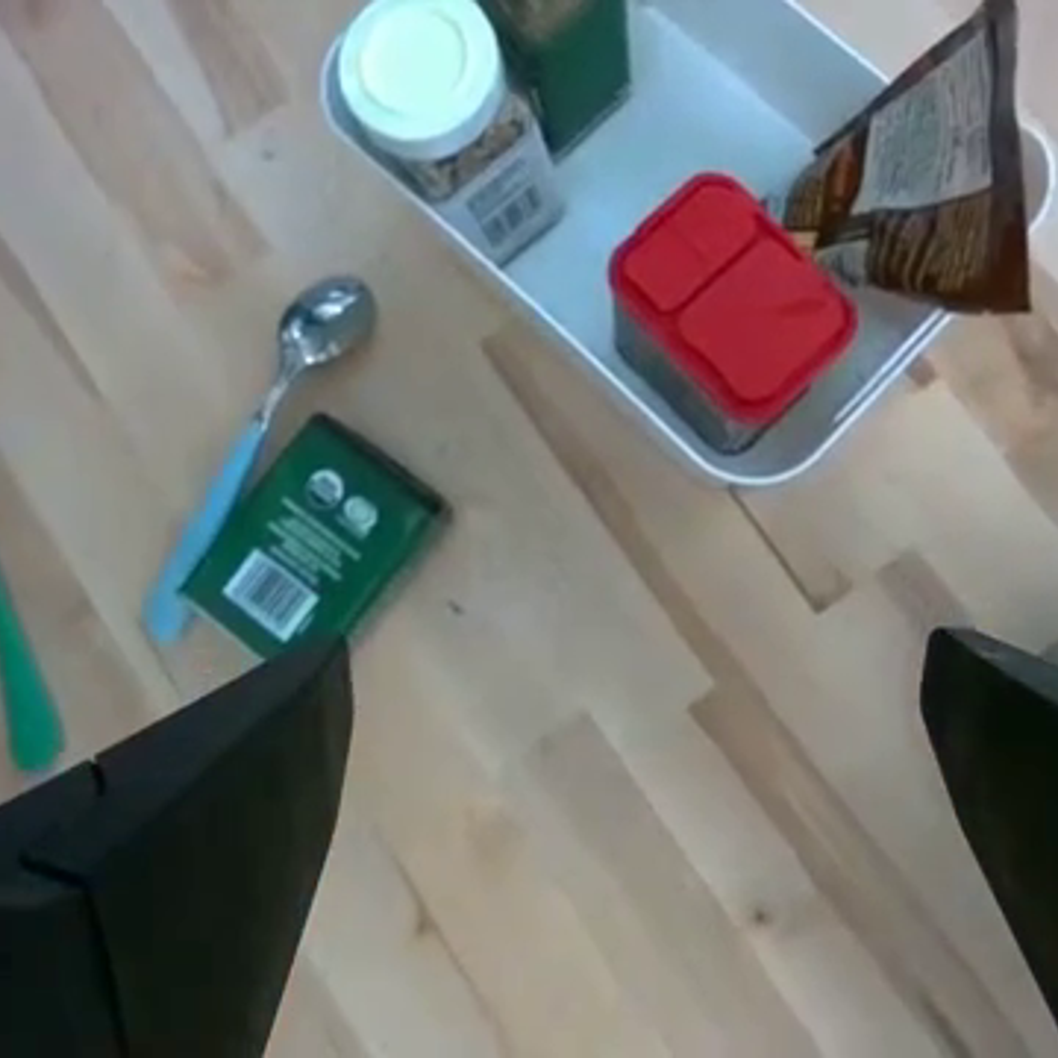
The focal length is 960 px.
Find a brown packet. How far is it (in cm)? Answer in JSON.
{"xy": [906, 204], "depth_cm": 28.6}
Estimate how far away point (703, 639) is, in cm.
34.4
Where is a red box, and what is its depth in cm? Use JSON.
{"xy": [736, 318], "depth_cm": 26.7}
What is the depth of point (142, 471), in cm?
36.7
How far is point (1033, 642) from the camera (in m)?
0.335
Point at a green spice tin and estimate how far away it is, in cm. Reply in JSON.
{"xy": [336, 518], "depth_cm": 32.9}
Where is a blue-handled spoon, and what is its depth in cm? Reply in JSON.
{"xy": [330, 318], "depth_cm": 36.0}
